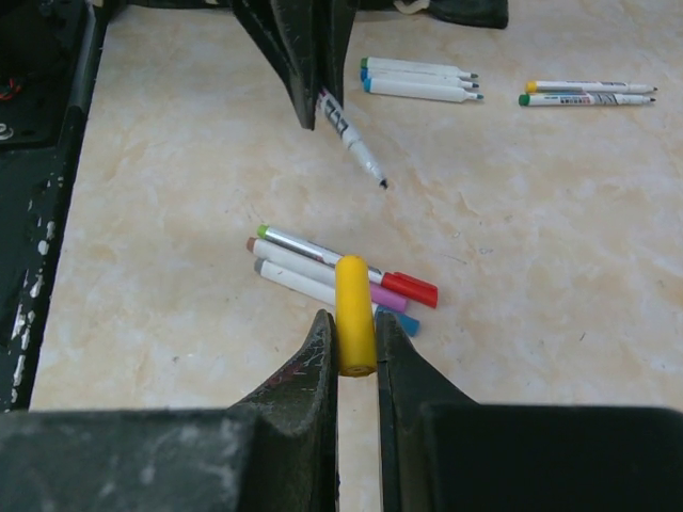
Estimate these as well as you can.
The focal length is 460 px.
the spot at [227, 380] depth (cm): 29.8
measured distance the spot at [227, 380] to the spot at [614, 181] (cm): 34.5
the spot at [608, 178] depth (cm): 37.7
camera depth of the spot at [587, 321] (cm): 31.2
